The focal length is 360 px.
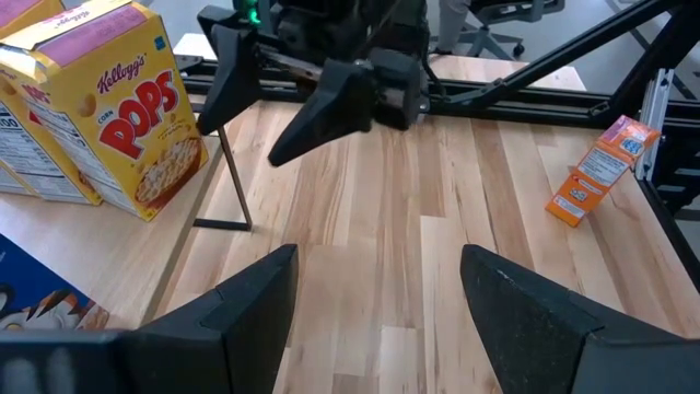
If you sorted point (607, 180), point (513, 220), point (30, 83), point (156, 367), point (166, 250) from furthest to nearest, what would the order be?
point (513, 220), point (607, 180), point (166, 250), point (30, 83), point (156, 367)

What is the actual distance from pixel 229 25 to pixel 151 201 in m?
0.14

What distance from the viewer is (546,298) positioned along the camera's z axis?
7.0cm

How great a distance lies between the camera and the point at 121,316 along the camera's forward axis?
0.21 meters

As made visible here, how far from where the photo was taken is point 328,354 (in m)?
0.34

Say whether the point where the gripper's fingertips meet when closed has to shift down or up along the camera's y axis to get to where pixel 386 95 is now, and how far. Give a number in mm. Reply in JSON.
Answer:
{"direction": "up", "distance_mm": 88}

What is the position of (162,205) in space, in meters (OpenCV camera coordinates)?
(-0.140, 0.004, 0.260)

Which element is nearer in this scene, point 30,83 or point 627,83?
point 30,83

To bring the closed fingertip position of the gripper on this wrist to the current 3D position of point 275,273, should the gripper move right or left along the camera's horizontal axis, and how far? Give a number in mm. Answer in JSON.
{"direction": "left", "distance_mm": 28}

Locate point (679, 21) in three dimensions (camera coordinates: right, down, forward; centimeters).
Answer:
(41.1, -22.4, 44.2)

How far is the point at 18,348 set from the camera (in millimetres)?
35

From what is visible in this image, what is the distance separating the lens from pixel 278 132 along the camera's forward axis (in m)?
0.53

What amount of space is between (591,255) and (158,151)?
1.543ft

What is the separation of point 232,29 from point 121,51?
88 mm

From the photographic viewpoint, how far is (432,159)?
0.51m

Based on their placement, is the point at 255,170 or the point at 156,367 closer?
the point at 156,367

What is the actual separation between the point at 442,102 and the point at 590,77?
322mm

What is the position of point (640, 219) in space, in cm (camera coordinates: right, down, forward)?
(37.9, 2.6, 46.1)

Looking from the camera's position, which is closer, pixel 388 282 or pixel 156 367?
pixel 156 367

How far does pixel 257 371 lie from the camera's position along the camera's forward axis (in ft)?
0.24

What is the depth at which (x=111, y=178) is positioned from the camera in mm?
218

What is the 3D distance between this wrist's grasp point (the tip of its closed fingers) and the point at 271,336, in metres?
0.04

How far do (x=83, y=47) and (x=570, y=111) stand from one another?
0.64 meters

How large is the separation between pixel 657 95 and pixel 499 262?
1.911 ft

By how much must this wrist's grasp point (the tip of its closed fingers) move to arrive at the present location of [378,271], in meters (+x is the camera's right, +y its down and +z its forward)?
(0.020, 0.062, 0.291)

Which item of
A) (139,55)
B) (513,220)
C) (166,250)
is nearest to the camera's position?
(139,55)

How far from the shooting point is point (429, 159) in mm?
512
